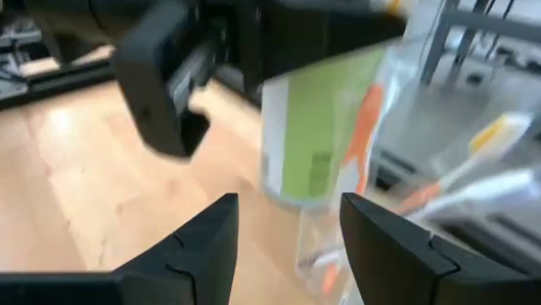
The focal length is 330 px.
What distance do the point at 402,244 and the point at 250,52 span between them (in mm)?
118

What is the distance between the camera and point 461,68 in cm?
284.2

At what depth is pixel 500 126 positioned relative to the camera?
18.5cm

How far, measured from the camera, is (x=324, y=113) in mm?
280

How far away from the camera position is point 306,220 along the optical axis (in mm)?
346

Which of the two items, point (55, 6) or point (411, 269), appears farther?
point (55, 6)

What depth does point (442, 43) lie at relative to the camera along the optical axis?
8.040ft

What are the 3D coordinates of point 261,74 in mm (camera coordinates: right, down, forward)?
(-5, -40, 167)

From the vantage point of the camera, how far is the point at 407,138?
6.582ft

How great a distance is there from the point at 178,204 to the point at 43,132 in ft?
0.837

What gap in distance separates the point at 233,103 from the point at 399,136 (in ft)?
5.578

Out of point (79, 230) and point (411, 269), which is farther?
point (79, 230)

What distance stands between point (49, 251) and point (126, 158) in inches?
5.74

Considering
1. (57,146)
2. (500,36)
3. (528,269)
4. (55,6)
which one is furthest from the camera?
(500,36)

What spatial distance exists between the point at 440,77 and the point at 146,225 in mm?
2890

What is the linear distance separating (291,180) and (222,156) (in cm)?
13.2

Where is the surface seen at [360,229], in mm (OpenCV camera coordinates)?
(24, 21, 91)

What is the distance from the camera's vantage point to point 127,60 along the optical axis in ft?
0.368

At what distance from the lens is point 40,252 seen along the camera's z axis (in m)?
0.305

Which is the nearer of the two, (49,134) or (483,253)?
(483,253)

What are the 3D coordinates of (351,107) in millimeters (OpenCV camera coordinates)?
(66, -37, 275)

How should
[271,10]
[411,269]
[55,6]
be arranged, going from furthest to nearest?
[55,6] > [271,10] > [411,269]

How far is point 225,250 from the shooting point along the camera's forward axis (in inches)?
3.25
